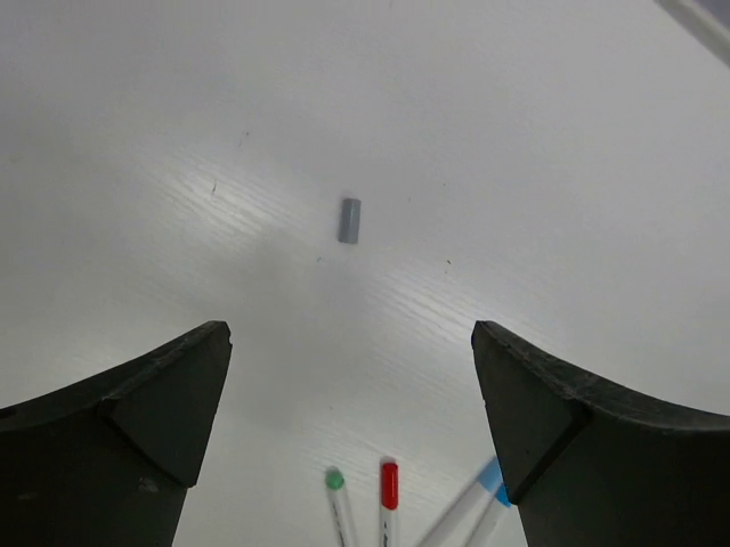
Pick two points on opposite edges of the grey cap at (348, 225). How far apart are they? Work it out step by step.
True size ≈ 3.0 cm
Edges: (347, 243), (351, 198)
Size in pixels = √((351 - 347)² + (243 - 198)²) = 45 px
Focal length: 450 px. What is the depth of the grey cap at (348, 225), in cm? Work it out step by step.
Distance = focal length × true size / size in pixels = 450 × 3.0 / 45 = 30.0 cm
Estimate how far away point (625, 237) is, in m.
0.36
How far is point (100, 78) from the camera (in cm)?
26.8
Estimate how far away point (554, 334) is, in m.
0.35
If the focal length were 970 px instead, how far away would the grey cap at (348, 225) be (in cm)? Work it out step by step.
Distance = focal length × true size / size in pixels = 970 × 3.0 / 45 = 64.7 cm
